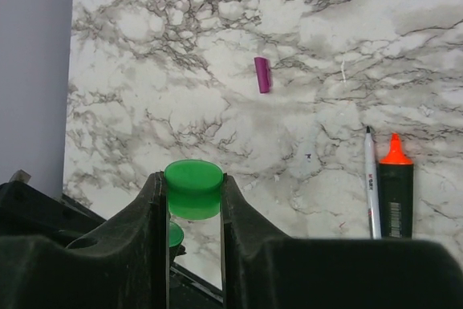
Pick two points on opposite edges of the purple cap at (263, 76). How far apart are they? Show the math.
Real span ≈ 4.1 cm
Opposite edges: (260, 57), (266, 92)
Apparent span = √((266 − 260)² + (92 − 57)²) = 36 px
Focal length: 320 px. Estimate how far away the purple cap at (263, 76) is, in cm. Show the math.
Depth = focal length × real span / apparent span = 320 × 4.1 / 36 = 36.4 cm
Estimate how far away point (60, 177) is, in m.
0.720
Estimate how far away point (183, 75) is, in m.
0.446
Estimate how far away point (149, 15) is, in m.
0.482
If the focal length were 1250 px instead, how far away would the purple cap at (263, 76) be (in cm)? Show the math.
Depth = focal length × real span / apparent span = 1250 × 4.1 / 36 = 142.4 cm
